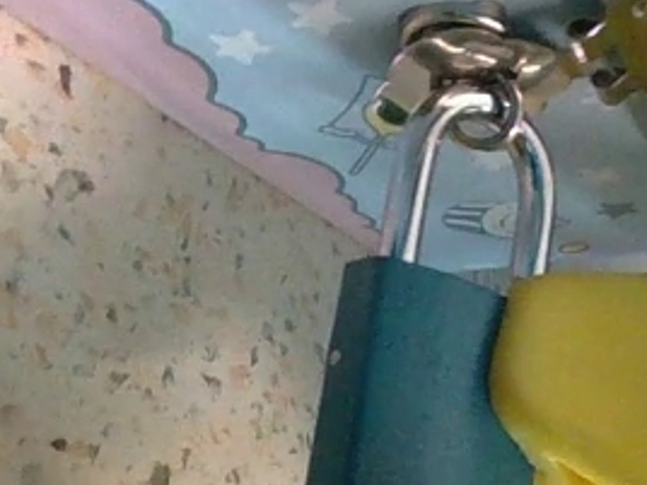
Prompt: Let me know how far beyond pixel column 235, row 39 pixel column 298, row 131 sits along the viewing direction. (Unit: cm) A rough figure will do.
Response: 2

Prompt: Estimate the camera's range to pixel column 532, row 133. (Unit: cm) A rough figure will do.
Response: 10

Prompt: How far does the camera sit from the padlock at pixel column 418, row 394? (Unit: cm) A rough figure will do.
Response: 9

Prompt: How far into the scene is pixel column 619, row 387, counting from the camera? (Unit: cm) A rough figure will do.
Response: 9

Prompt: Tell me the distance between the padlock at pixel column 418, row 394 and pixel column 607, row 425. (Unit: cm) A rough figure will do.
Response: 2

Prompt: How much farther off is pixel column 455, row 203 than pixel column 607, row 425? (Unit: cm) A rough figure will do.
Response: 6

